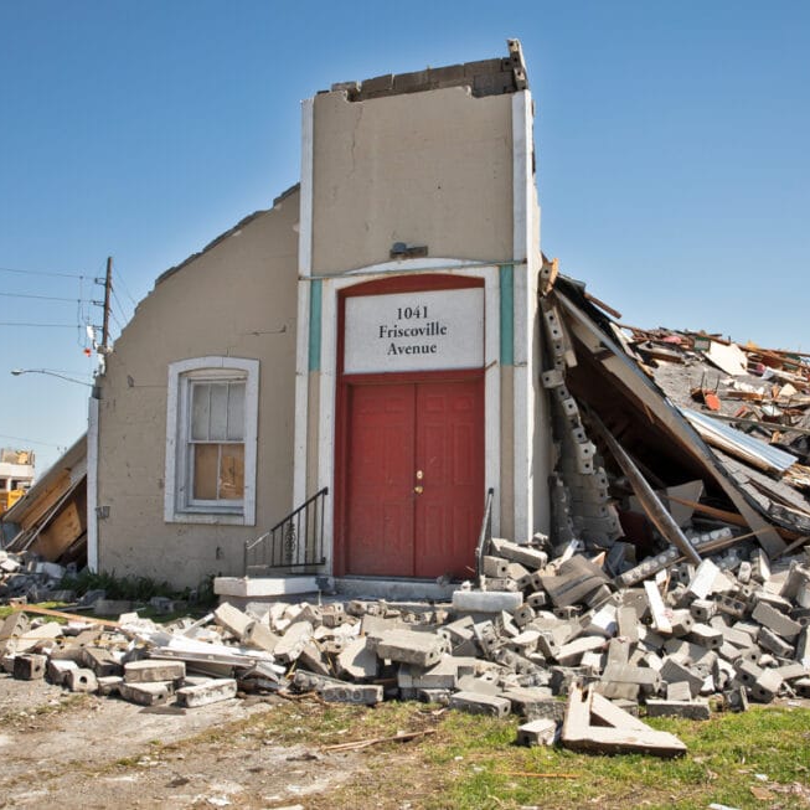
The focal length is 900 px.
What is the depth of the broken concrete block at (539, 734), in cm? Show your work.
Edges: (516, 733), (558, 731)
Actual size ≈ 26.9 cm
Size in pixels = √((558 - 516)² + (733 - 731)²) = 42 px
Depth = focal length · actual size / size in pixels = 900 · 26.9 / 42 = 576.4 cm
